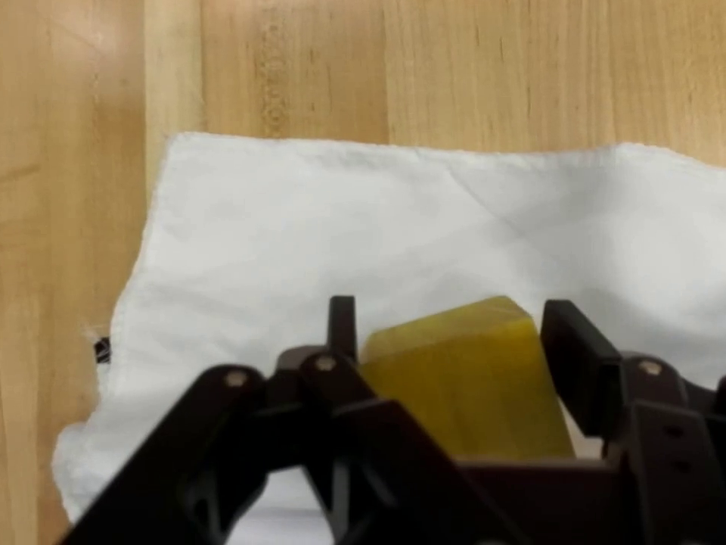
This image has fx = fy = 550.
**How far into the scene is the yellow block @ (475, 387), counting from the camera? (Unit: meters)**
0.157 m.

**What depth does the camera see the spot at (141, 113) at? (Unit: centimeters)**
24.2 cm.

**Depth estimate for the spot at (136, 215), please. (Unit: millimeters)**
240 mm.

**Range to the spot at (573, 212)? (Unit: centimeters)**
20.0 cm.

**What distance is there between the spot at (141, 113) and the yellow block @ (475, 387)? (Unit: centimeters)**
18.5 cm.

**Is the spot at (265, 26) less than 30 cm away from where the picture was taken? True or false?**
True.

